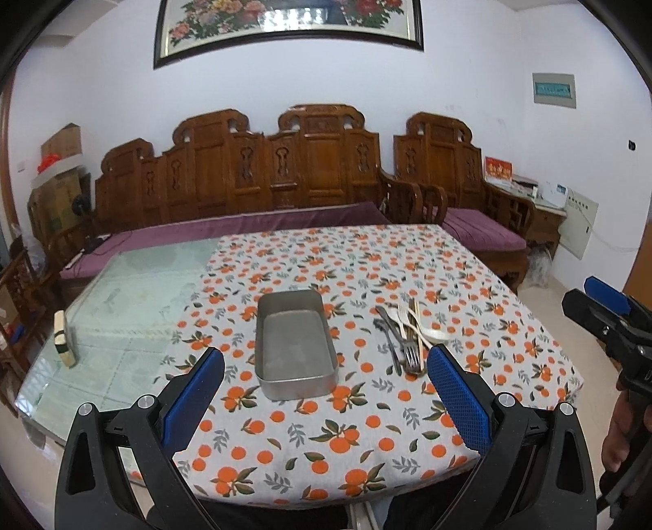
Prompt: checking depth order, the surface at column 460, row 225 or the desk at column 509, row 302 nearer the camera?
Response: The desk at column 509, row 302

Prompt: Which is further off, the surface at column 223, row 455 or the surface at column 513, row 328?
Response: The surface at column 513, row 328

Prompt: Checking: how far is the empty metal tray at column 294, row 345 from my camera right now in centimeters?
Response: 43.9 cm

